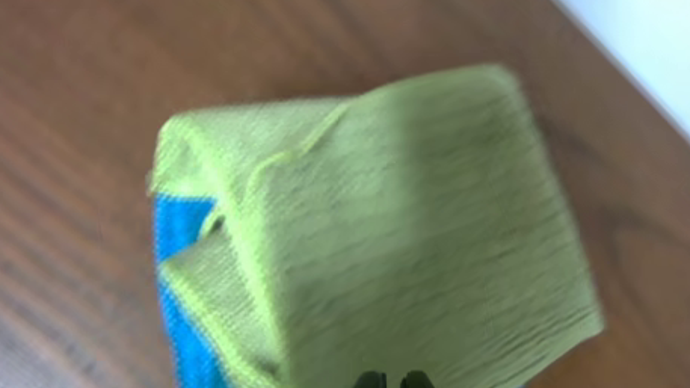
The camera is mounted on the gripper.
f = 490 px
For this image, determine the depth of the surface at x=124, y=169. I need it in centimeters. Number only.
23.9
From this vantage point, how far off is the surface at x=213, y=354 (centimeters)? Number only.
17.6
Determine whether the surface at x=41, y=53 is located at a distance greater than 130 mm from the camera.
Yes
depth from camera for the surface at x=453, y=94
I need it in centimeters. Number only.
18.5
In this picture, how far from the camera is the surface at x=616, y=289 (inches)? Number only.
11.7
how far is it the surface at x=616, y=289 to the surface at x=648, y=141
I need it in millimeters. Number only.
110
